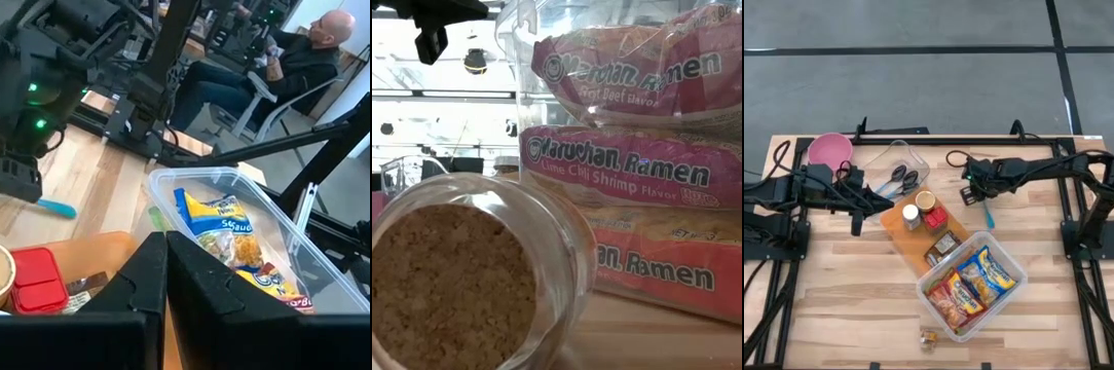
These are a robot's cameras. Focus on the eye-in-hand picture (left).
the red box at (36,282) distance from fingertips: 22.6 centimetres
